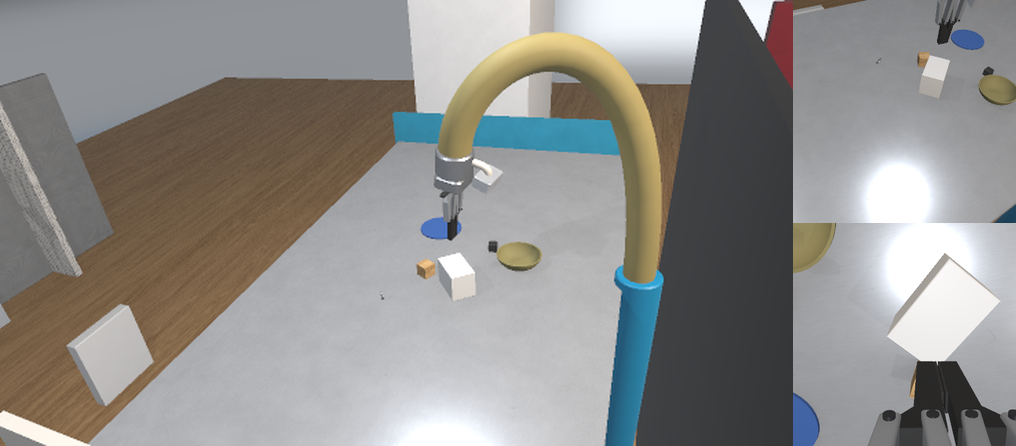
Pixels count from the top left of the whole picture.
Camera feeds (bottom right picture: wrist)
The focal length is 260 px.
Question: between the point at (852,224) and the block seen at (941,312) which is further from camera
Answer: The point at (852,224).

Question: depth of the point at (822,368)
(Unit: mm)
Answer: 296 millimetres.

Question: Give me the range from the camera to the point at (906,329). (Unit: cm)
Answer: 20.6 centimetres.

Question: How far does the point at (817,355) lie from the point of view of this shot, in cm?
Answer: 29.0 centimetres.

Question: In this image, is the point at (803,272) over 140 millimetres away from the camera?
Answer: Yes.

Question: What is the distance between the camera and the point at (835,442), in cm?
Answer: 33.5 centimetres.

